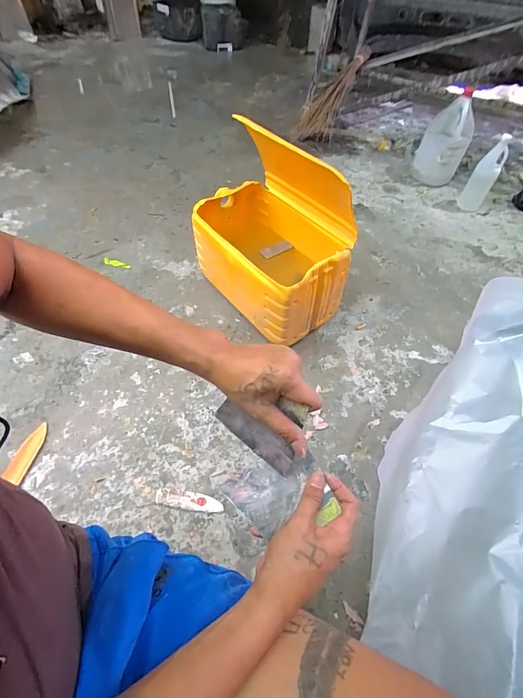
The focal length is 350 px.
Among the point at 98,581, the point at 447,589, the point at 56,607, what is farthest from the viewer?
the point at 447,589

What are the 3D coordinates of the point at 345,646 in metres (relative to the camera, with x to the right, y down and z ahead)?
(0.073, 0.258, 0.300)

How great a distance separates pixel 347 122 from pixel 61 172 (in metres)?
1.35

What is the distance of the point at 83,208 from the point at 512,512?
1.45 m

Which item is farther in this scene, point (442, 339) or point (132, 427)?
point (442, 339)

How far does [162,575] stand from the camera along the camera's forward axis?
35.6 centimetres

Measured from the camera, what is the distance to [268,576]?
31.1 centimetres

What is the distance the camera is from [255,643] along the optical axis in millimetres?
274

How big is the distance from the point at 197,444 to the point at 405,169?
1472 mm

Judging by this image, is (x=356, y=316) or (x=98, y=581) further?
(x=356, y=316)

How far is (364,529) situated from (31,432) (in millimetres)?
739

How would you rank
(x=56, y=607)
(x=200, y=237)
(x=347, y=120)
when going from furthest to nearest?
1. (x=347, y=120)
2. (x=200, y=237)
3. (x=56, y=607)

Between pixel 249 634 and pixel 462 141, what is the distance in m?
1.64

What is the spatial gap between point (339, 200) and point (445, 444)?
1.675 ft

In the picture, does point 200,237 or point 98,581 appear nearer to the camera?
point 98,581

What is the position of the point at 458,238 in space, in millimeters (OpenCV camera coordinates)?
(709, -399, 1244)

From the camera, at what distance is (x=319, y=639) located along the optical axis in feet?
1.00

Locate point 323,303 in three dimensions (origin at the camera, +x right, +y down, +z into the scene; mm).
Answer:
(159, -115, 877)

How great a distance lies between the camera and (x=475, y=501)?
19.39 inches

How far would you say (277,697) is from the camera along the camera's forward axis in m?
0.27

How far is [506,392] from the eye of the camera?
0.56 metres

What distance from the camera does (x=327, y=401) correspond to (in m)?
0.84

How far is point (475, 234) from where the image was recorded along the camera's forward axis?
1253 millimetres
